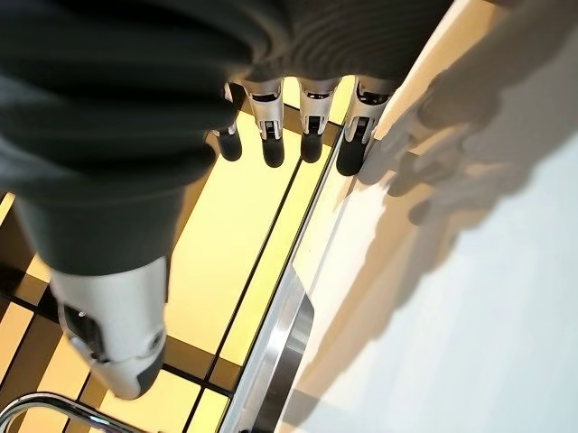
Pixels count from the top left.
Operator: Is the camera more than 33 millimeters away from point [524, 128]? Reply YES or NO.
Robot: YES
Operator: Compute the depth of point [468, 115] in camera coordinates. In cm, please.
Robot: 7.2 centimeters
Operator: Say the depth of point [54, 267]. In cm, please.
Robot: 6.3 centimeters
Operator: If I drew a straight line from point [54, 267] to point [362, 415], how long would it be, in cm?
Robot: 8.2 centimeters
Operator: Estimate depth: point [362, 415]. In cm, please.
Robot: 7.5 centimeters
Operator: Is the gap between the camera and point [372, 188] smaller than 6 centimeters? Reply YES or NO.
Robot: NO
